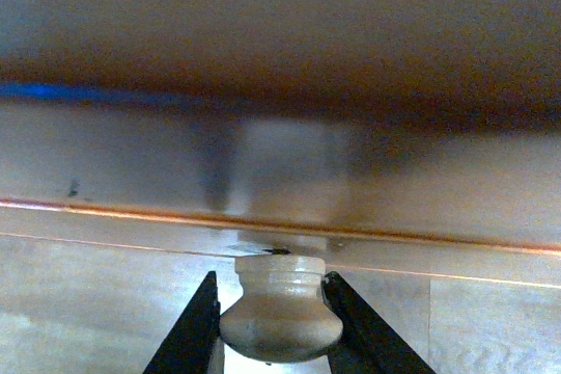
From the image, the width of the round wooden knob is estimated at 2.0cm.
